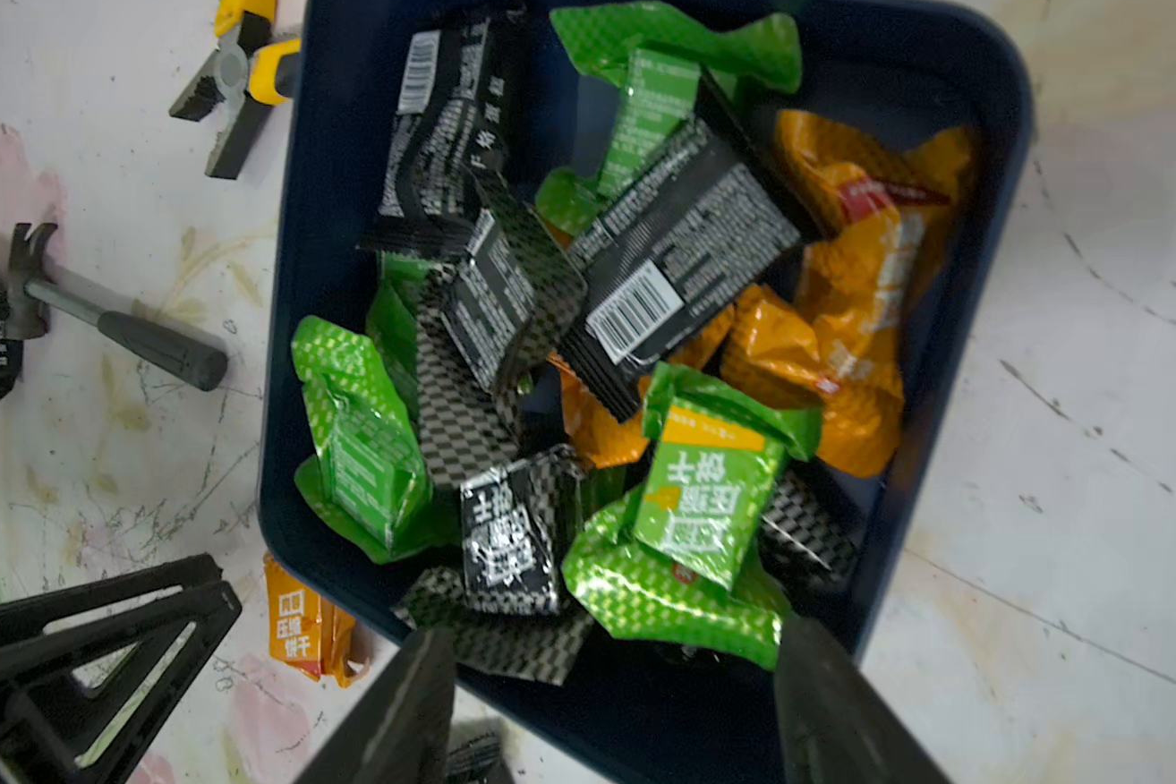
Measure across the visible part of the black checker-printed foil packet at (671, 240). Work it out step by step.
Actual size ~ 7.9 cm
Endpoints: (559, 351), (760, 154)
Size in pixels = sqrt((760 - 559)**2 + (351 - 154)**2) = 281 px
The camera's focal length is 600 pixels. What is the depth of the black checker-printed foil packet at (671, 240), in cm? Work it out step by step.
Distance from the camera = focal length * actual size / size in pixels = 600 * 7.9 / 281 = 16.9 cm
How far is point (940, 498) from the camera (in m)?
0.175
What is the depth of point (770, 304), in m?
0.163
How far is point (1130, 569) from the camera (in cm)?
15.8
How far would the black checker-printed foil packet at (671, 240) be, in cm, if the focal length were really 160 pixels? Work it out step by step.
Distance from the camera = focal length * actual size / size in pixels = 160 * 7.9 / 281 = 4.5 cm
